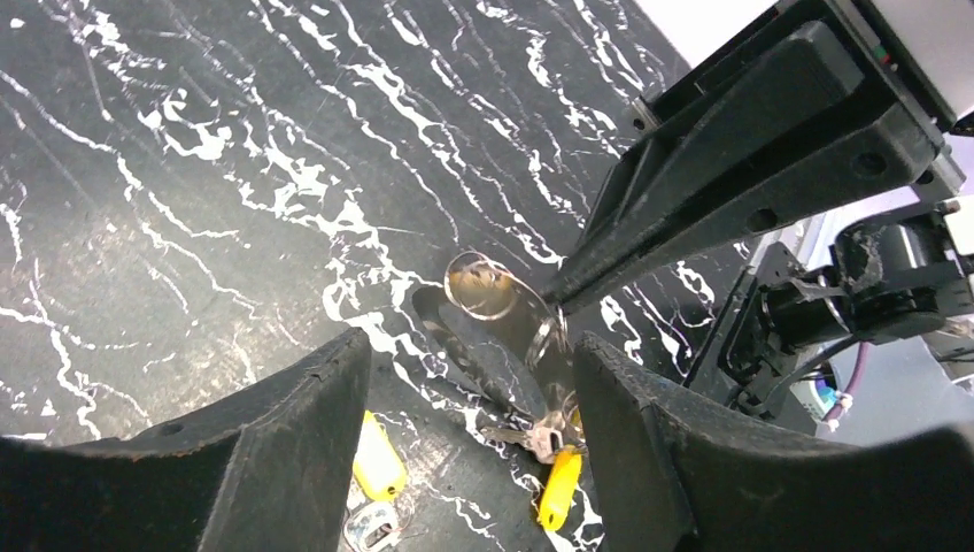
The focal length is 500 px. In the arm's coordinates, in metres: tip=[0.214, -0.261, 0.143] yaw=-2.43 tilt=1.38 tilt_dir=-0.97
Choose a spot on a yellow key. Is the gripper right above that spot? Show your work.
Yellow key: pixel (566, 472)
Where the gripper would land: (349, 417)
Offset right in the picture ≈ 0.125 m
Offset up in the picture ≈ -0.021 m
Picture right, in the arm's axes = (cos(yaw), sin(yaw)) = (cos(-2.43), sin(-2.43)) = (-0.757, -0.653)
Picture up, in the arm's axes = (-sin(yaw), cos(yaw)) = (0.653, -0.757)
Move = offset right × picture right + offset up × picture up = 0.125 × (-0.757, -0.653) + (-0.021) × (0.653, -0.757) = (-0.108, -0.066) m
New position = tip + move = (0.214, -0.261) + (-0.108, -0.066) = (0.106, -0.327) m
Distance to move = √((-0.108)² + (-0.066)²) = 0.127 m
Lined up (within 0.02 m)? 0.127 ≥ 0.02, so no
